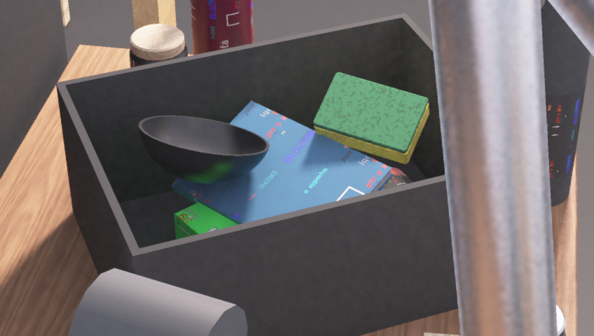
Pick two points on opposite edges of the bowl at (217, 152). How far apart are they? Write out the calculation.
Actual size ≈ 11.9 cm
Edge pixels: (142, 142), (262, 159)
Size in the image = √((262 - 142)² + (159 - 142)²) = 121 px
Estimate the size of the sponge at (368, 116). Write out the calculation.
Actual size ≈ 10.7 cm
Edge pixels: (322, 102), (420, 132)
Size in the image = √((420 - 322)² + (132 - 102)²) = 102 px
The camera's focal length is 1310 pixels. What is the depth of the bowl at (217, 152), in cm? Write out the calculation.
Depth = focal length × actual size / size in the image = 1310 × 11.9 / 121 = 128.8 cm
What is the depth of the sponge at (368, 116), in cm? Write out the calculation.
Depth = focal length × actual size / size in the image = 1310 × 10.7 / 102 = 137.4 cm
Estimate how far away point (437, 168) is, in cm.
147.0
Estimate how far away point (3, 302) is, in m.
1.344
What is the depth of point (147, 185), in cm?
147.2
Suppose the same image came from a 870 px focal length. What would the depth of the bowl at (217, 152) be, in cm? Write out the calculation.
Depth = focal length × actual size / size in the image = 870 × 11.9 / 121 = 85.6 cm
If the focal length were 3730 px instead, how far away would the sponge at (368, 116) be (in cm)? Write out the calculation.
Depth = focal length × actual size / size in the image = 3730 × 10.7 / 102 = 391.3 cm
